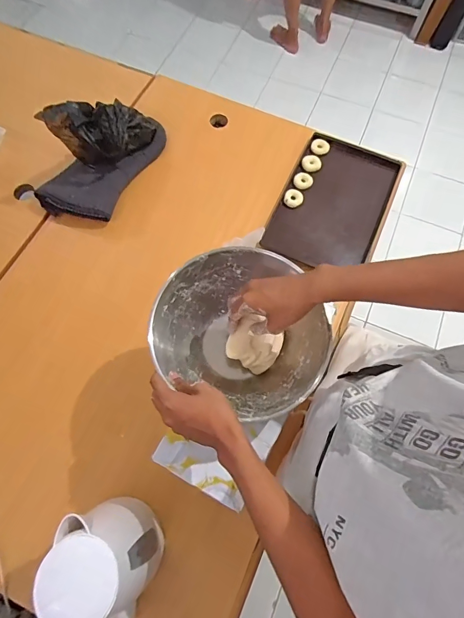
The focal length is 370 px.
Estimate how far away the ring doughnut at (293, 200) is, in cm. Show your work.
Edges: (282, 199), (303, 199)
Actual size ≈ 5.1 cm
Size in the image = 303 − 282 = 21 px
Depth = focal length × actual size ÷ size in the image = 370 × 5.1 ÷ 21 = 89.9 cm
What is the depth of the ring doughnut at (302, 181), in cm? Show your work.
Edges: (292, 181), (313, 181)
Actual size ≈ 5.2 cm
Size in the image = 313 − 292 = 21 px
Depth = focal length × actual size ÷ size in the image = 370 × 5.2 ÷ 21 = 91.6 cm
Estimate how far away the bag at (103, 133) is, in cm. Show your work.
Edges: (46, 127), (157, 124)
Actual size ≈ 24.4 cm
Size in the image = √((157 − 46)² + (127 − 124)²) = 111 px
Depth = focal length × actual size ÷ size in the image = 370 × 24.4 ÷ 111 = 81.3 cm
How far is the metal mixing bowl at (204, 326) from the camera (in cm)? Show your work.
Edges: (147, 334), (332, 334)
Actual size ≈ 29.7 cm
Size in the image = 332 − 147 = 185 px
Depth = focal length × actual size ÷ size in the image = 370 × 29.7 ÷ 185 = 59.4 cm
